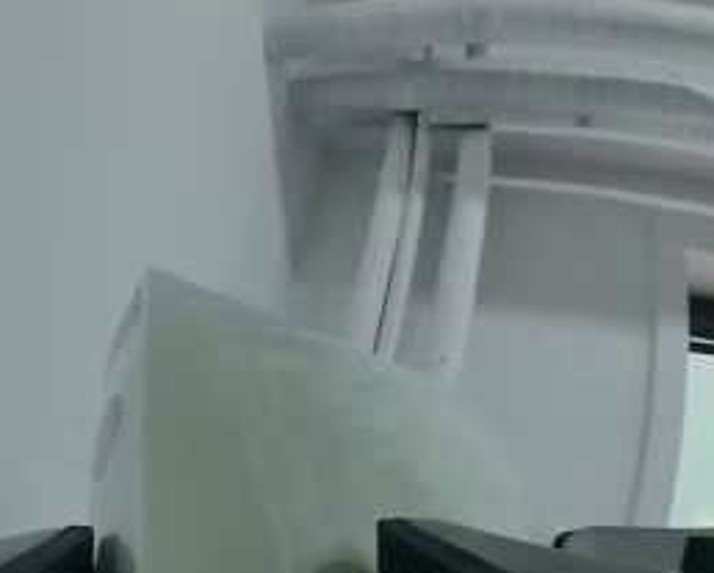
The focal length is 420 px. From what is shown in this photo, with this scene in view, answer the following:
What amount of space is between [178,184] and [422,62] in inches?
27.62

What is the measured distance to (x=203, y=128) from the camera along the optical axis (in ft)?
2.485

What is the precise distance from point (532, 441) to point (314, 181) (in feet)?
3.192

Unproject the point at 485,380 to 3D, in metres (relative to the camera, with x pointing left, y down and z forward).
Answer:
(-0.336, 0.235, 1.090)

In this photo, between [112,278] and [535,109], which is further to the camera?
[535,109]

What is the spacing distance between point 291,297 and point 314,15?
2.477 feet

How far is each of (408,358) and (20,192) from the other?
81.3 cm

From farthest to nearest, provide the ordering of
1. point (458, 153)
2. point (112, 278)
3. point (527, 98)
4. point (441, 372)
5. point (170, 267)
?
1. point (458, 153)
2. point (527, 98)
3. point (441, 372)
4. point (170, 267)
5. point (112, 278)

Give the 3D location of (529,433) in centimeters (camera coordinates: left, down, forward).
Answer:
(-44.3, 35.2, 102.8)

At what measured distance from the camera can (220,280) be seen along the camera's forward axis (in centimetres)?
88.1

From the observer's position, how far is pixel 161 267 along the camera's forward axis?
68.8 centimetres

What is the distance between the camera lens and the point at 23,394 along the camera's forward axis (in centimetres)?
42.5

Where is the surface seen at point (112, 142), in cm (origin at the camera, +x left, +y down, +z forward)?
(35.3, -22.8, 54.1)

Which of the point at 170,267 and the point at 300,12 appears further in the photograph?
the point at 300,12

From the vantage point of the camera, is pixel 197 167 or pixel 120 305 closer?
pixel 120 305

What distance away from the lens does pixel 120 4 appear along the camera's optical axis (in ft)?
1.668

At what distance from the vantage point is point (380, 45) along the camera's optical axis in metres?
0.926

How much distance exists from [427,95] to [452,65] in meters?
0.099

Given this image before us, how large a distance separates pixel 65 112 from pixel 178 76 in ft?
0.873

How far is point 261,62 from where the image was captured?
37.10 inches

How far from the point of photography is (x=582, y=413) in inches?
40.32

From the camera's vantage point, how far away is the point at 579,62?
956mm

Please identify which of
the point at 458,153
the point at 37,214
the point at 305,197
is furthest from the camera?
the point at 305,197
